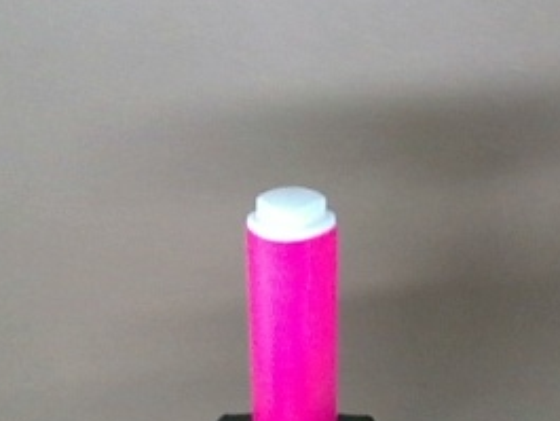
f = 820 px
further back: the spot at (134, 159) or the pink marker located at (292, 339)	The spot at (134, 159)
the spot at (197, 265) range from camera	303 millimeters
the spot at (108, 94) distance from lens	289 millimeters
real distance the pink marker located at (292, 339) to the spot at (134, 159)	173 millimeters
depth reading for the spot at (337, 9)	272 millimeters
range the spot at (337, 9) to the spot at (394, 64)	27 millimeters
